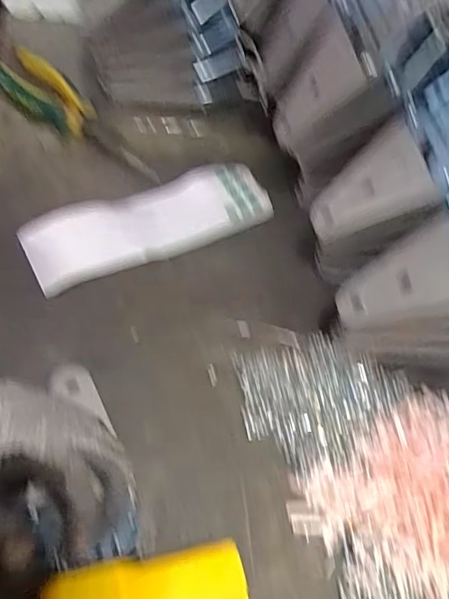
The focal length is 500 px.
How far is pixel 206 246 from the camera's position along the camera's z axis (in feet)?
1.481

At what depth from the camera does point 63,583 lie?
0.264 meters

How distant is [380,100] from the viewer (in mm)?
369

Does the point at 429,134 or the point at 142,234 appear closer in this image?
the point at 429,134

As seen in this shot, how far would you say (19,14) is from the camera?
22.67 inches

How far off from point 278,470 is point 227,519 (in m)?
0.050

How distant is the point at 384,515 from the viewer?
34.5 centimetres

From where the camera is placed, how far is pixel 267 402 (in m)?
0.386

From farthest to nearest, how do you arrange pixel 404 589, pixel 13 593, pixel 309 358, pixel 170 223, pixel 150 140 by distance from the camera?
pixel 150 140, pixel 170 223, pixel 309 358, pixel 404 589, pixel 13 593

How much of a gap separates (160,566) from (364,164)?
0.308 metres

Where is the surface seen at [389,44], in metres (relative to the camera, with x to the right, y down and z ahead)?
(0.107, -0.164, 0.340)

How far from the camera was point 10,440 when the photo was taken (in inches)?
10.30

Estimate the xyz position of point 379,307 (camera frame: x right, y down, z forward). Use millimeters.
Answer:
(112, 6, 367)

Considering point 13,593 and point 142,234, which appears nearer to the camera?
point 13,593

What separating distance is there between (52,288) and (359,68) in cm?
27.6

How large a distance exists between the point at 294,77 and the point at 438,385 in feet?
0.914

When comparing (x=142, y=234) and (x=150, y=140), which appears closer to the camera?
(x=142, y=234)

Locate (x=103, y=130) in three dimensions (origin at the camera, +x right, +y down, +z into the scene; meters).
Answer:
(-0.114, -0.158, 0.487)

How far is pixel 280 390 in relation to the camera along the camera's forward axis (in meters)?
0.391

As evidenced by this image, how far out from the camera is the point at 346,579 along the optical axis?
33.1cm

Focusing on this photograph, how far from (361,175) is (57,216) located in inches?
9.80

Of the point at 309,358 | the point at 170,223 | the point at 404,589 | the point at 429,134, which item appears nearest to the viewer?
the point at 404,589

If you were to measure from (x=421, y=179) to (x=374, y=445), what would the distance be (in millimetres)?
193
